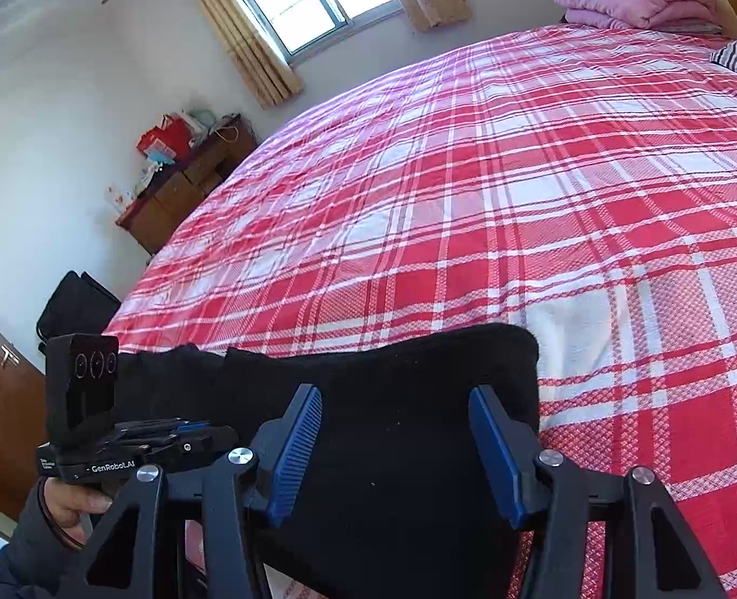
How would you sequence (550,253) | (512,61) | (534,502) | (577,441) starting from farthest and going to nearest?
(512,61)
(550,253)
(577,441)
(534,502)

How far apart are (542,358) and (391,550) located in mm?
112

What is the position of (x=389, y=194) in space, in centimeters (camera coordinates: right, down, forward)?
(2.2, -11.5, 35.1)

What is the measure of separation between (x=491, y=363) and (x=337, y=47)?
2.38 m

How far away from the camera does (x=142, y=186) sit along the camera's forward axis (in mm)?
1753

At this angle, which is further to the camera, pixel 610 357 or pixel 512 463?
pixel 610 357

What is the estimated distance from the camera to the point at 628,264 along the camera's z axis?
0.14 m

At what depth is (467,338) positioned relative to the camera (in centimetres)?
15.0

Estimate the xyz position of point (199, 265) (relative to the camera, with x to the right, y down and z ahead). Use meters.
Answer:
(-0.306, -0.061, 0.544)

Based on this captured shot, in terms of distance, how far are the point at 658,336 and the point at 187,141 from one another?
2847 millimetres

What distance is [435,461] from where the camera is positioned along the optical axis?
12.9 centimetres

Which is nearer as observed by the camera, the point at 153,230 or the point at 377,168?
the point at 377,168

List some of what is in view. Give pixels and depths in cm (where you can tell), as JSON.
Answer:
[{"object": "folded pink blanket", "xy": [634, 0]}, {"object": "wooden dresser", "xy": [184, 185], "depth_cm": 181.5}]

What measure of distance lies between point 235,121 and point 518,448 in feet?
9.11

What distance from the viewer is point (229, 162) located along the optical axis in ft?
7.28

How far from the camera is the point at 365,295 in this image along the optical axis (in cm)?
25.4

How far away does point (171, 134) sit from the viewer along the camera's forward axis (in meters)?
1.99

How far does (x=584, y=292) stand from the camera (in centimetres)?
14.4
